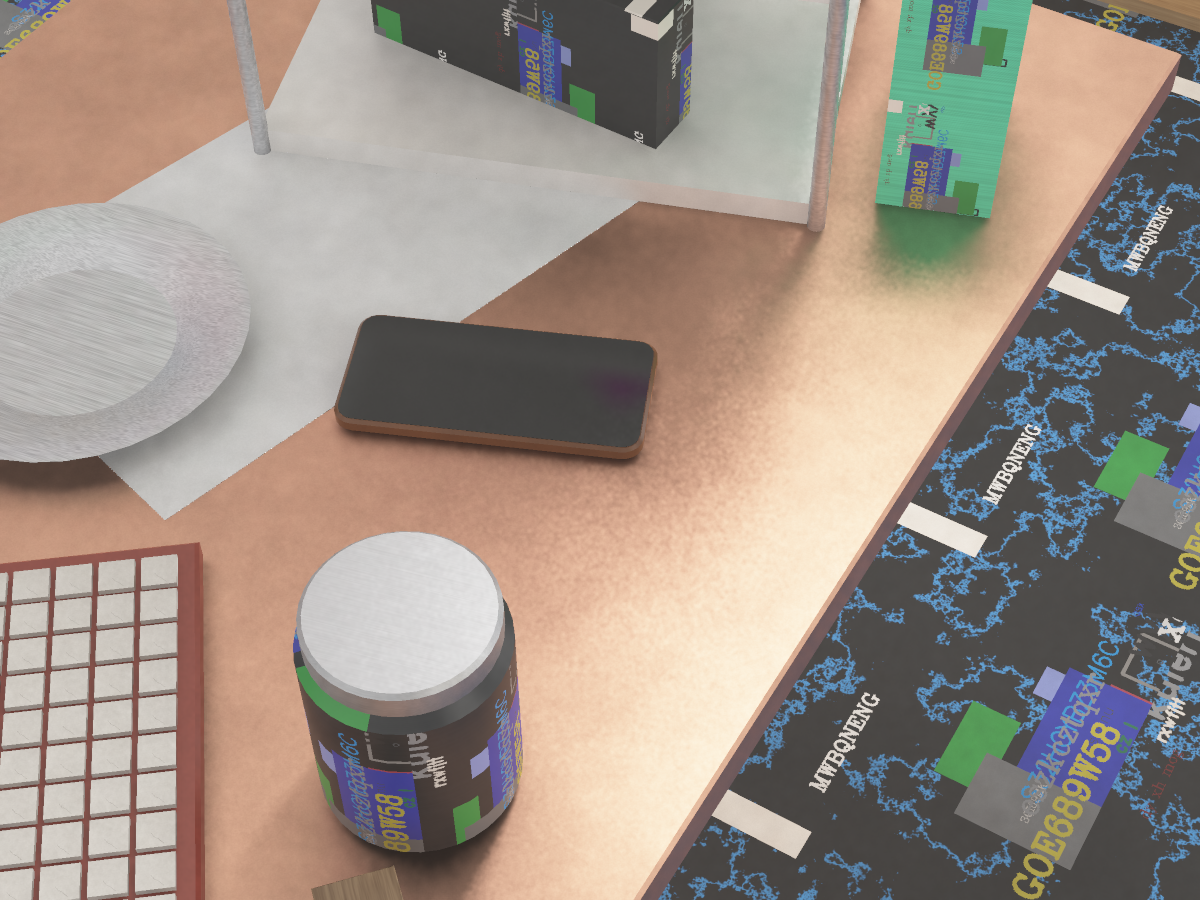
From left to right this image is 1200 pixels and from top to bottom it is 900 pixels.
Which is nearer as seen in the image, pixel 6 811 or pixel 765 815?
pixel 6 811

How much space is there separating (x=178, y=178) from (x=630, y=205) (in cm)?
24.8

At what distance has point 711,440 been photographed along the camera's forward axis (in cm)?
97.0

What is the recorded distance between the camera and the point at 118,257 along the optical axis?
104.3 cm

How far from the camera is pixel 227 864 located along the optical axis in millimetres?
824

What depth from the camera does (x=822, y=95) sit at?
99.3 centimetres

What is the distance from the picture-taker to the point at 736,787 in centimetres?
167.1

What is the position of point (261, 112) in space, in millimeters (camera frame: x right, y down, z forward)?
(-184, -183, 1083)

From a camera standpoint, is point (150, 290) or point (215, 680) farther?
point (150, 290)

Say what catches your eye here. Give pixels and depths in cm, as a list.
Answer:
- phone [498, 386]: 98.2 cm

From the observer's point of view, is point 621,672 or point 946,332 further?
point 946,332

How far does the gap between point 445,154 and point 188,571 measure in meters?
0.297

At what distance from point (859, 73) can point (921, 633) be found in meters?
0.742

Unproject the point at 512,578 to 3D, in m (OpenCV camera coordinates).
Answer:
(-0.040, 0.059, 0.917)

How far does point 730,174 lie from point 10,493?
0.407 metres

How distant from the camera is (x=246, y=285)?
101.8cm

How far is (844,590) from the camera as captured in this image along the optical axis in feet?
3.037

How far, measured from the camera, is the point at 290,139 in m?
1.097
